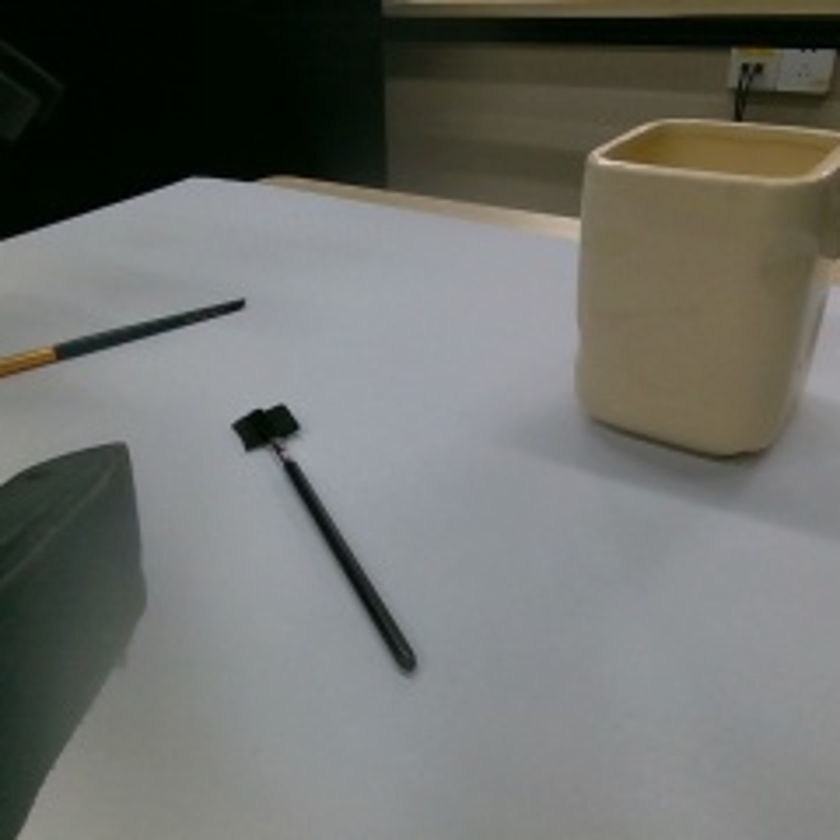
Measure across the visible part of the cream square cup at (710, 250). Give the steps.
True span: about 13.5 cm
Edges: (691, 450), (724, 119)
Span in pixels = sqrt((724 - 691)^2 + (450 - 119)^2) = 333 px
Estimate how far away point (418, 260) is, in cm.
50.1
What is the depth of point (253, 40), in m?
1.179
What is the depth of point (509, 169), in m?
1.720
